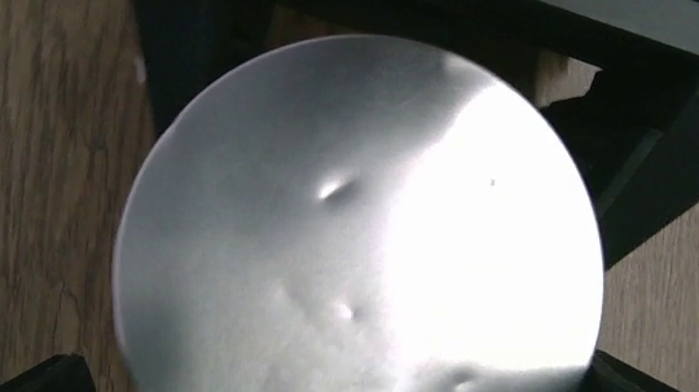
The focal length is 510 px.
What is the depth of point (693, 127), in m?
0.090
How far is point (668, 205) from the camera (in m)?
0.096
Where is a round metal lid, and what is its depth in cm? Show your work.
Position in the image: (359, 265)
Opposite edges: (114, 270), (602, 270)
Size in the image = 602 - 114 = 488 px
True size ≈ 8.2 cm
Distance = focal length * true size / size in the image = 510 * 8.2 / 488 = 8.6 cm
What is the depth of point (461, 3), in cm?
10.7
